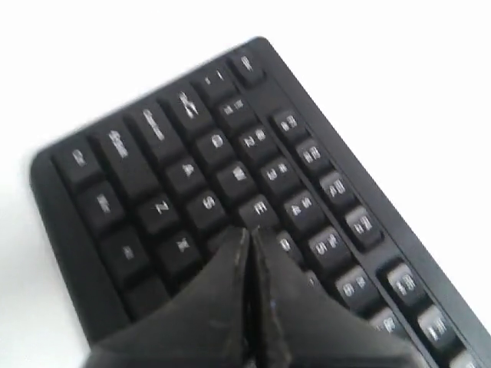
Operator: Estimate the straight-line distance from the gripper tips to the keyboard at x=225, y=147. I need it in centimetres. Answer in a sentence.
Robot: Distance from the claw tips to the keyboard at x=225, y=147 is estimated at 7.5 centimetres.
